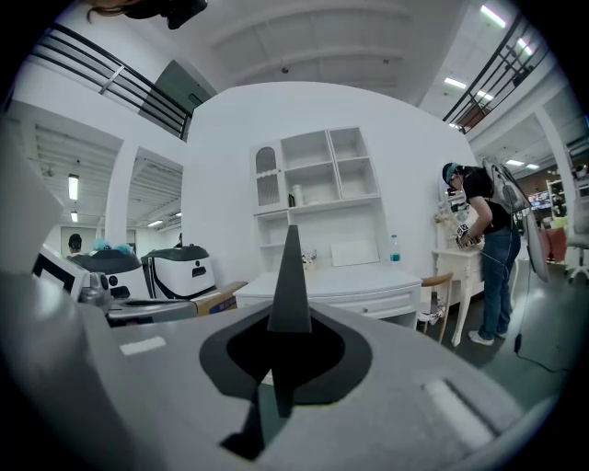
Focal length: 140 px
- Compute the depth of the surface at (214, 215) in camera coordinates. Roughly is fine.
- ~146 cm
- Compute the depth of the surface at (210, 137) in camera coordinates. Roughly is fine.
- ~157 cm
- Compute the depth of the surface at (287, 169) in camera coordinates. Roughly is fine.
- ~102 cm
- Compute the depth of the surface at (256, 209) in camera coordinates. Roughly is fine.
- ~106 cm
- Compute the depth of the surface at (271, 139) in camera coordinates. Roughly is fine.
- ~132 cm
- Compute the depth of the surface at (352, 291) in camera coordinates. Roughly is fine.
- ~57 cm
